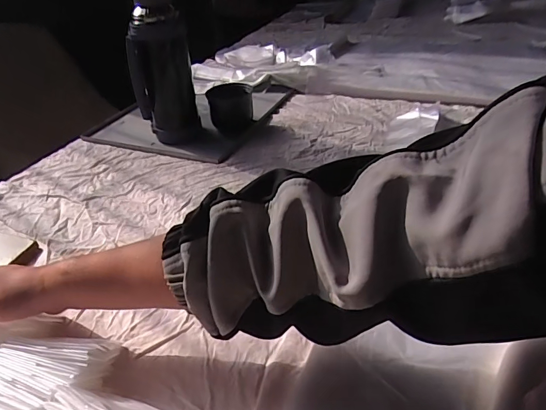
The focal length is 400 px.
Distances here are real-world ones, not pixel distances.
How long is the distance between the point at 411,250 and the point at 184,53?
0.616 m

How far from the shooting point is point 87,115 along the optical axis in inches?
55.24

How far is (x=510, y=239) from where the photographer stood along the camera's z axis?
20.5 cm

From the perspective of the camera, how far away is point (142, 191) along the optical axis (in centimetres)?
63.5

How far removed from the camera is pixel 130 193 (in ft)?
2.070

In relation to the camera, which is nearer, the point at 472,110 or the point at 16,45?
the point at 472,110

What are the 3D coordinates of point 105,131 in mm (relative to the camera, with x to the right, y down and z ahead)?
(-354, -154, 828)

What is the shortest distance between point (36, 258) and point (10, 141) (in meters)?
1.029

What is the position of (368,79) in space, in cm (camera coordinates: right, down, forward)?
(20.4, -27.0, 92.3)

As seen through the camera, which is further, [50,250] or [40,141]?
[40,141]

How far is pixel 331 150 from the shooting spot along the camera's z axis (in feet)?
2.304

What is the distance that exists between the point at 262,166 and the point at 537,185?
49.0 cm

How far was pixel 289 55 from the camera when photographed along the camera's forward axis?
43.48 inches

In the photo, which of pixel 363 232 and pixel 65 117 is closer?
pixel 363 232

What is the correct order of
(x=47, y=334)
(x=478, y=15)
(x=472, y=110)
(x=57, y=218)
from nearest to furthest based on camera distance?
(x=47, y=334)
(x=57, y=218)
(x=472, y=110)
(x=478, y=15)

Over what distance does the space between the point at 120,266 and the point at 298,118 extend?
0.571 meters

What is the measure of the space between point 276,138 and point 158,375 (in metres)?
0.495

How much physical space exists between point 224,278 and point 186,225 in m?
0.046

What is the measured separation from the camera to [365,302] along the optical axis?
0.791ft

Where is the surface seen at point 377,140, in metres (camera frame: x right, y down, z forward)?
(0.173, -0.108, 0.714)

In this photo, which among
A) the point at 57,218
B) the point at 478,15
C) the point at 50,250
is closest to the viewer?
the point at 50,250

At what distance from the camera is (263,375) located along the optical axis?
1.197ft

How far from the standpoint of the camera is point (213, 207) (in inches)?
10.97
